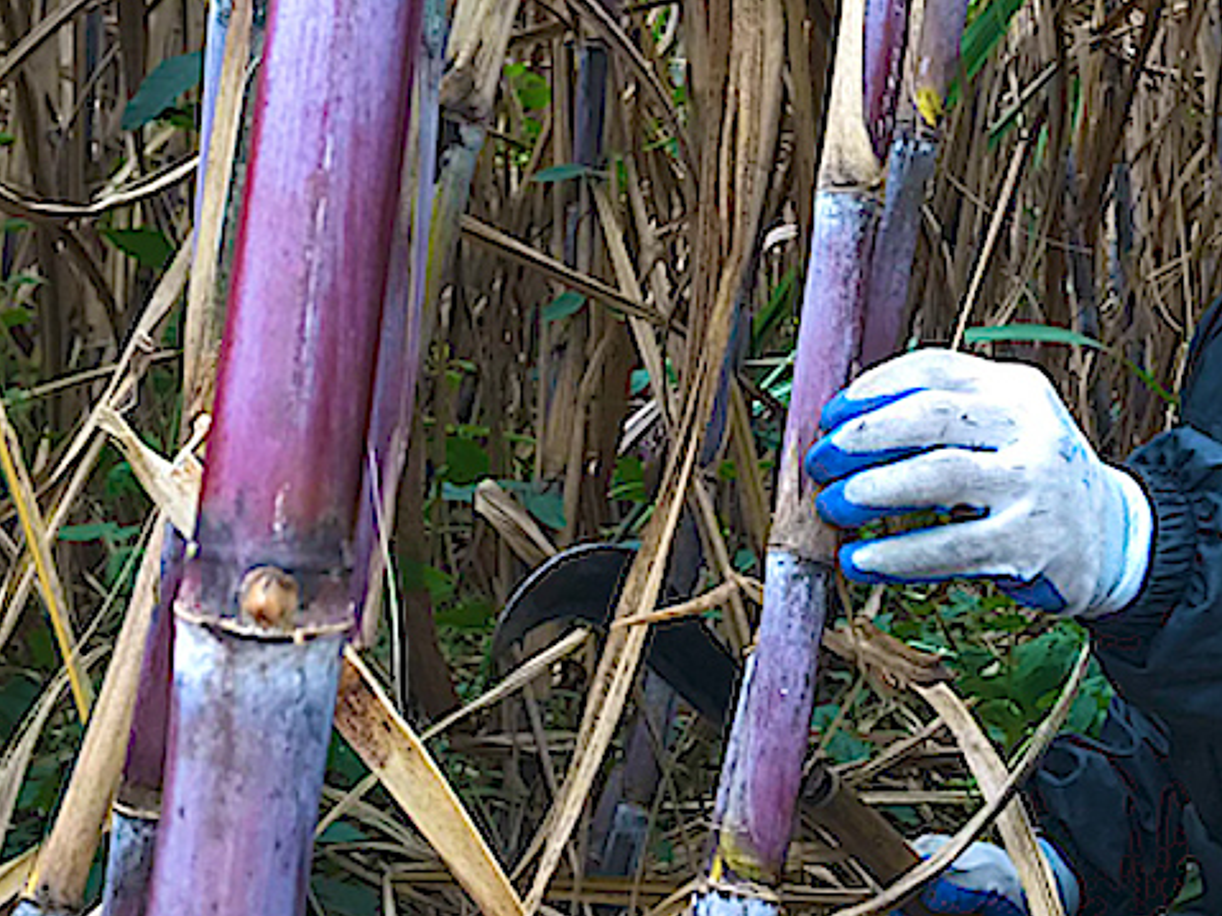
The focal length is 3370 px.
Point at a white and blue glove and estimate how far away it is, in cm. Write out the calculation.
Pixel: (983, 473)
Endpoints: (827, 414), (1146, 560)
Span in pixels = sqrt((1146 - 827)^2 + (560 - 414)^2) = 351 px
Real span: about 12.6 cm
Distance from the camera = focal length * real span / span in pixels = 3370 * 12.6 / 351 = 121.0 cm
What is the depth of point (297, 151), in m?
0.861
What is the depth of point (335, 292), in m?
0.861
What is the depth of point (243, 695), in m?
0.867
